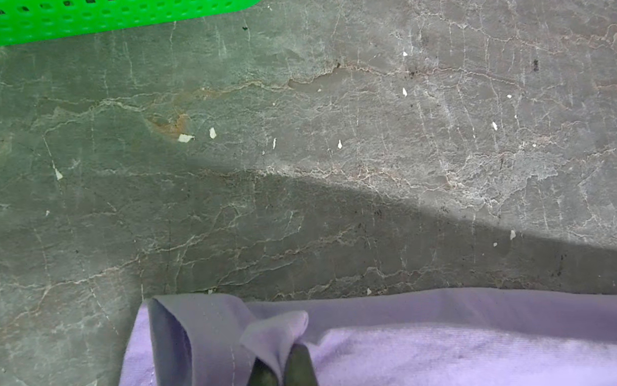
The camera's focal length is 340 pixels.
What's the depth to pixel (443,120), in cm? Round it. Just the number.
23
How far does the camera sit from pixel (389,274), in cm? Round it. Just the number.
20
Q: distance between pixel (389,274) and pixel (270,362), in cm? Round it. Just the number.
13
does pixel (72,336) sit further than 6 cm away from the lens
yes
